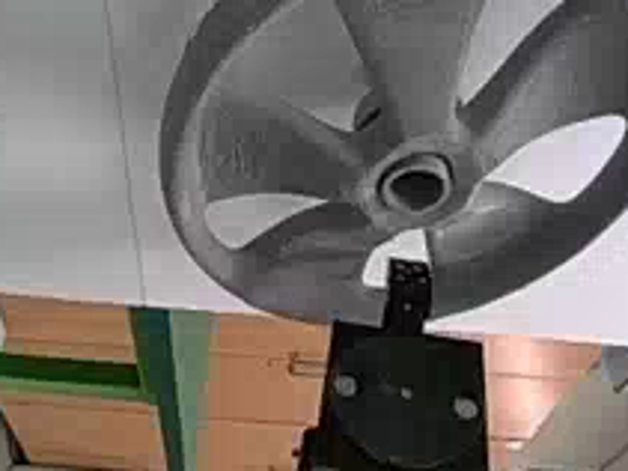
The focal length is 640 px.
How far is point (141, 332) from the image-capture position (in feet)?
2.343

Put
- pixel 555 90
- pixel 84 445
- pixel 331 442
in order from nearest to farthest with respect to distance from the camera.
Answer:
pixel 331 442 < pixel 555 90 < pixel 84 445

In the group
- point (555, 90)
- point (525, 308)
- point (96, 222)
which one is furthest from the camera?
point (525, 308)

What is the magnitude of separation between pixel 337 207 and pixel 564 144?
0.630 feet

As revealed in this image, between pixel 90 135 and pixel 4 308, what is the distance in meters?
1.125

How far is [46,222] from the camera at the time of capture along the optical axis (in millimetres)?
554

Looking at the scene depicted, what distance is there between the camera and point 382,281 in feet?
2.013

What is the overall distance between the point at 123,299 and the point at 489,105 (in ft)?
1.382

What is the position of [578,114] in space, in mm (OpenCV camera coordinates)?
(141, -64, 363)

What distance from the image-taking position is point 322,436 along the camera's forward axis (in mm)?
321

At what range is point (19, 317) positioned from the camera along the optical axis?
146.2cm

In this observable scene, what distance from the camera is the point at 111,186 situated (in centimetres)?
52.3

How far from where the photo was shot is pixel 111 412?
172.1 centimetres

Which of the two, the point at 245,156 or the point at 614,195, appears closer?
the point at 245,156

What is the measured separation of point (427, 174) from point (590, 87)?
0.305 ft

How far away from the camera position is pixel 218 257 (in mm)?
404

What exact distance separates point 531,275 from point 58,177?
371 millimetres

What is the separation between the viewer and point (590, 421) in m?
2.080

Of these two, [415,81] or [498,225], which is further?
[498,225]

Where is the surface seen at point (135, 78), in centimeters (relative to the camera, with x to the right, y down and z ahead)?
(-12.7, -11.0, 45.0)

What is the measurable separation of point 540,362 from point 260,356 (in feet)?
2.151

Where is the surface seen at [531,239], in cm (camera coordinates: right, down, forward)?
(14.6, 0.4, 45.0)

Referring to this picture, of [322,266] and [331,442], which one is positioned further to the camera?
[322,266]
